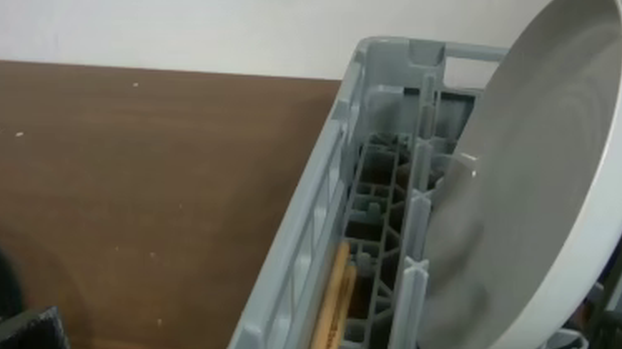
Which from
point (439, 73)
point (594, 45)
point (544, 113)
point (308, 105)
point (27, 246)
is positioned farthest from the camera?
point (308, 105)

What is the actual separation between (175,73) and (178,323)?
1.252 feet

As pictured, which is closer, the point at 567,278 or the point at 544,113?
the point at 567,278

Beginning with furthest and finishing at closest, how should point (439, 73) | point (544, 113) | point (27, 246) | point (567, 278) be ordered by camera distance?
1. point (439, 73)
2. point (27, 246)
3. point (544, 113)
4. point (567, 278)

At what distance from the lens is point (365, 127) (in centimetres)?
46.0

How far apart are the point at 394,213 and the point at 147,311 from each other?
0.583ft

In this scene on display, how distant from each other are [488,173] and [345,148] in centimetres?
8.9

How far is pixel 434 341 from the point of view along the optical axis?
0.278 meters

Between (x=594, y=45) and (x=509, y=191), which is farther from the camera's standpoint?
(x=509, y=191)

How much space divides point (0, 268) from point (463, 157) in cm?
29.2

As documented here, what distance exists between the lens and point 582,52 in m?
0.247

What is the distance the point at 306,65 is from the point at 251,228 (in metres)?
0.279

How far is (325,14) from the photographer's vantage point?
23.01 inches

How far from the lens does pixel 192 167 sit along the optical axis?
1.521 feet

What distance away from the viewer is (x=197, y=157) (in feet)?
1.565

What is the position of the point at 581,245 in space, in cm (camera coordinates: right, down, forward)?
(8.5, 2.2, 17.0)

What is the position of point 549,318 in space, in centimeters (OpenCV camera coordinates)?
(7.9, 4.7, 17.9)

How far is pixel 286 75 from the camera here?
24.66 inches

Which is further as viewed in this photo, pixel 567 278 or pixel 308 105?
pixel 308 105

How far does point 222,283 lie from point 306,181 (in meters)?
0.120

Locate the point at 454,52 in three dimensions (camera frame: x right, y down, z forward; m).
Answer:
(0.115, -0.098, 0.424)

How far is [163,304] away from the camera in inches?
13.06

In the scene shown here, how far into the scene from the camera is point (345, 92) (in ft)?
1.161
